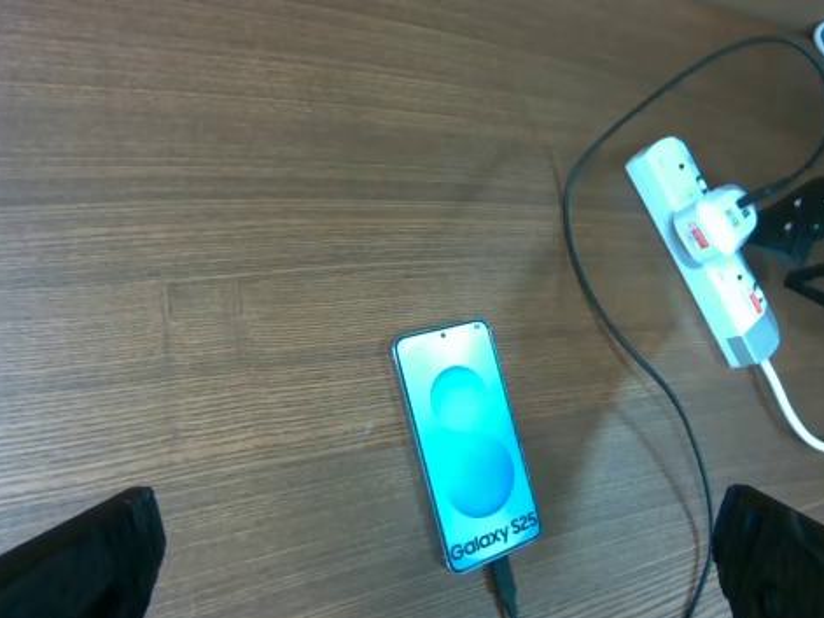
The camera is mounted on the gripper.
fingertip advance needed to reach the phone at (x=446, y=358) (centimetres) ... 24.1
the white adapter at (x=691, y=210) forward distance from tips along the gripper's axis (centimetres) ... 36.6
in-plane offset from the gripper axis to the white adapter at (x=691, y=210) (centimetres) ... 19.7 to the right and 4.9 down
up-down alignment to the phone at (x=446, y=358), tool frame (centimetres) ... 11.0 down
